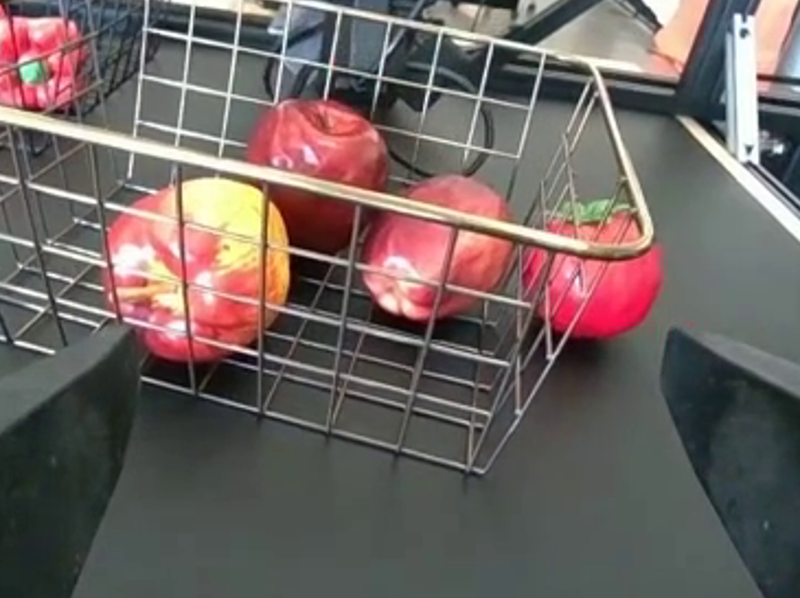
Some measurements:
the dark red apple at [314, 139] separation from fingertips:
23.6 cm
